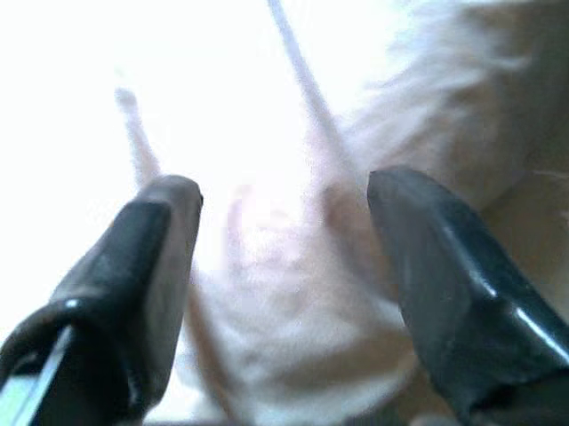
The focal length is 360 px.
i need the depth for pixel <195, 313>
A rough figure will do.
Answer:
roughly 14 cm
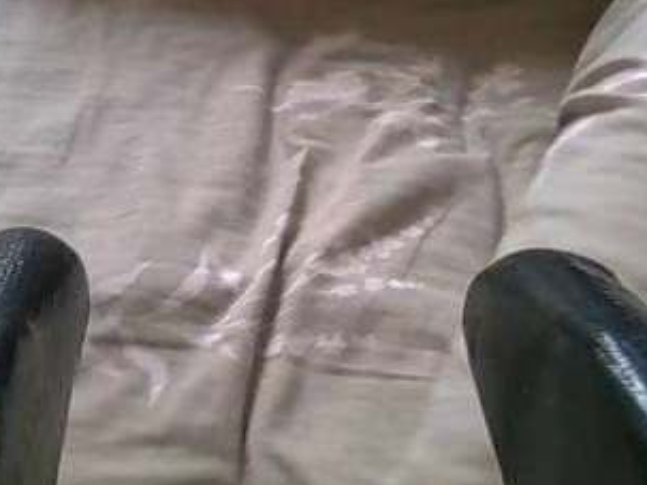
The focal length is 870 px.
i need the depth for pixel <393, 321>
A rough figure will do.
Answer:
roughly 48 cm
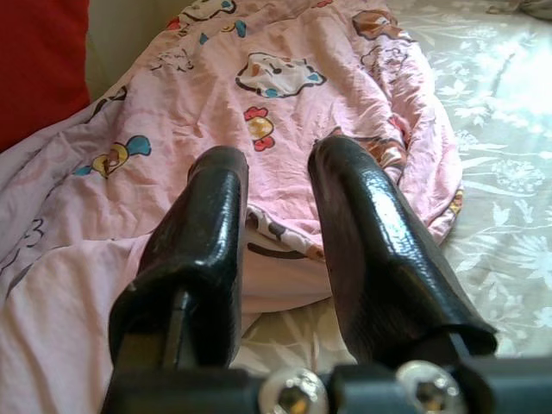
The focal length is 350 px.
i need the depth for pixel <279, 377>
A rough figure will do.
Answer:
roughly 5 cm
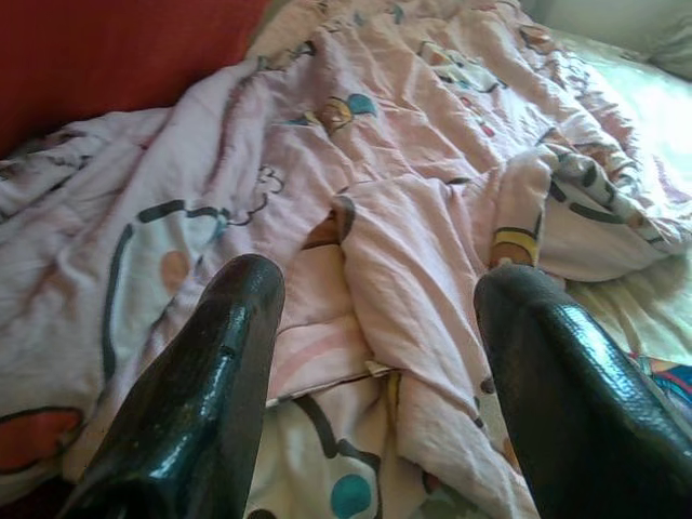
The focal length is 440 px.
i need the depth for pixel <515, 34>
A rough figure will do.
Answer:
roughly 100 cm
